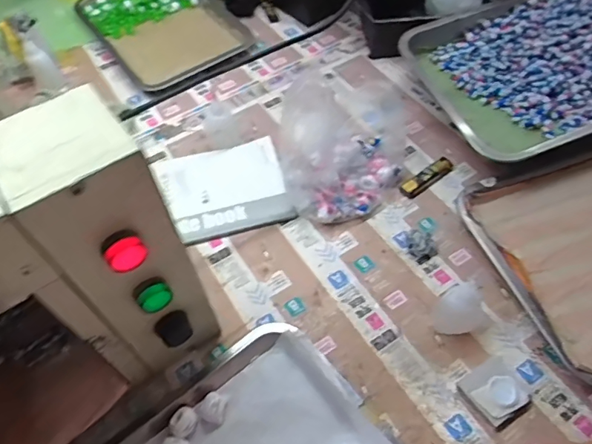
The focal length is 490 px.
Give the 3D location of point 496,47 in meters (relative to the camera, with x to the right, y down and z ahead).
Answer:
(0.271, -0.236, 0.654)

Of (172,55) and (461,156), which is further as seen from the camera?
(172,55)

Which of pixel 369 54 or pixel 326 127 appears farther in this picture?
pixel 369 54

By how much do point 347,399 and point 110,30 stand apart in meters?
0.703

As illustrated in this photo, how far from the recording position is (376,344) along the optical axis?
0.502 meters

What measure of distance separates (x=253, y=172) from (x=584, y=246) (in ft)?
1.323

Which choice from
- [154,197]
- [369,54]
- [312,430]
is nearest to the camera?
[154,197]

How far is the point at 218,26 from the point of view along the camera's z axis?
807 mm

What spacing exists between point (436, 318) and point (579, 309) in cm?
15.0

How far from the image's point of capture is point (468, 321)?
0.510m

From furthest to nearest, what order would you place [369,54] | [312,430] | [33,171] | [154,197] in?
[369,54] → [312,430] → [154,197] → [33,171]

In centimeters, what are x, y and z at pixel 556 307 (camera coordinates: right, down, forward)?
(27.5, 9.0, 51.1)

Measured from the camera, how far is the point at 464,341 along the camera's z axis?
496mm

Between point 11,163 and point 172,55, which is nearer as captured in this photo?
point 11,163

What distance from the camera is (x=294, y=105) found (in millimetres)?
576

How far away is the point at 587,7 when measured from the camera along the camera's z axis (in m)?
0.643

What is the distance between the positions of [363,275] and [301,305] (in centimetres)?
7.8

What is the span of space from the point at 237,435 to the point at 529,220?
399mm

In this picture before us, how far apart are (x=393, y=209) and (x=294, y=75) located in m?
0.287

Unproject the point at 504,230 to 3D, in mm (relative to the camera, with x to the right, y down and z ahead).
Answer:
(240, 10, 558)

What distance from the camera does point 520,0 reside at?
2.168 ft

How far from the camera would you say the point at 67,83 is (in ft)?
2.471

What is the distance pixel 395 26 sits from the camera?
26.67 inches
